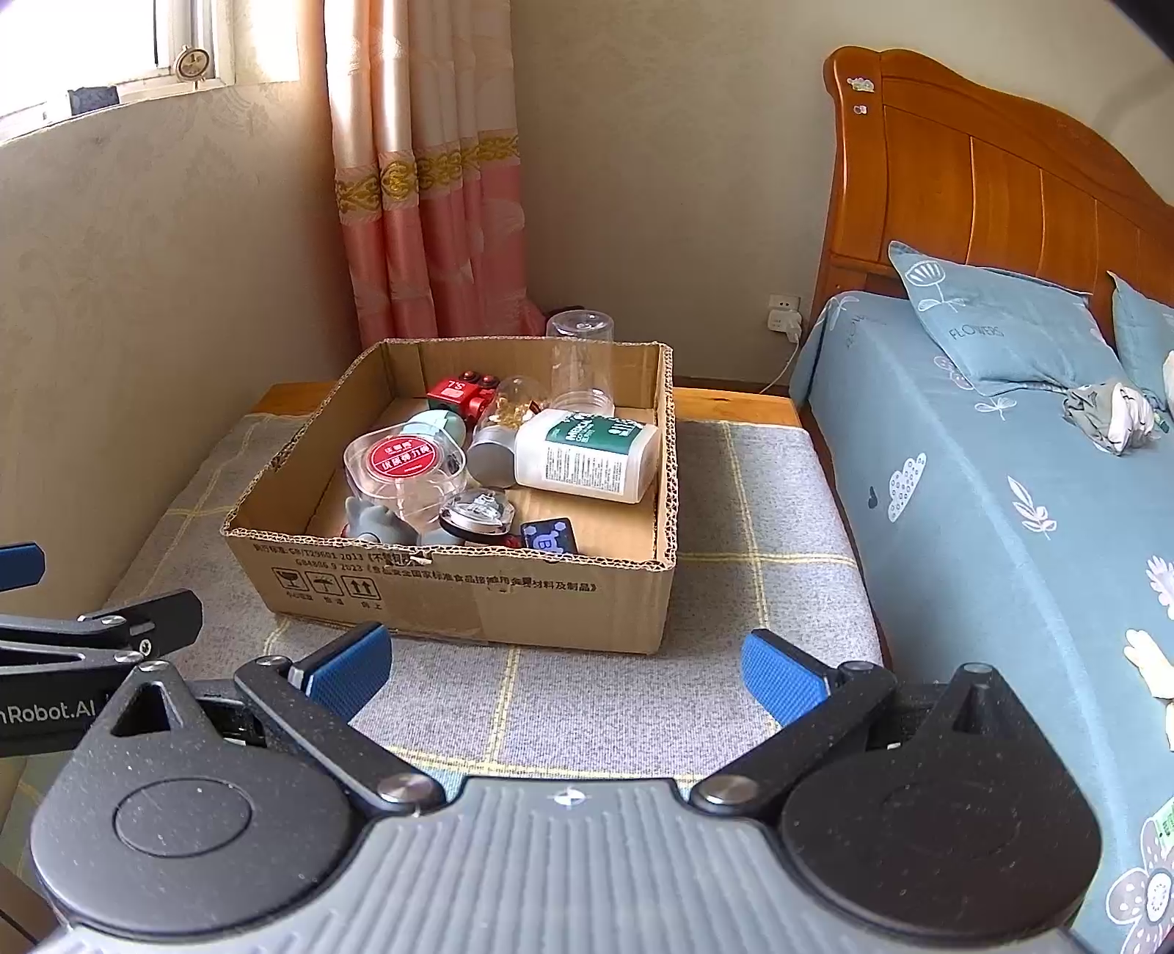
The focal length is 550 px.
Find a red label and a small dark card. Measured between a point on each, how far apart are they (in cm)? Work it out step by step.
Red label: at (404, 467), depth ≈ 32.8 cm
Small dark card: at (549, 536), depth ≈ 31.0 cm
Gap across the image ≈ 9.9 cm
Depth gap = 32.8 - 31.0 = 1.8 cm
Total distance = √(gap across the image² + depth gap²) = √(9.9² + 1.8²) = 10.1 cm
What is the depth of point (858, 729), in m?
0.070
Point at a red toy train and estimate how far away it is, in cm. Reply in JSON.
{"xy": [461, 393], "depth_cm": 43.0}
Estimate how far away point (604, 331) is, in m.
0.388
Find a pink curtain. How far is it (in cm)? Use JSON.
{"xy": [434, 221], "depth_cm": 68.8}
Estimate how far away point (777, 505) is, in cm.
39.1
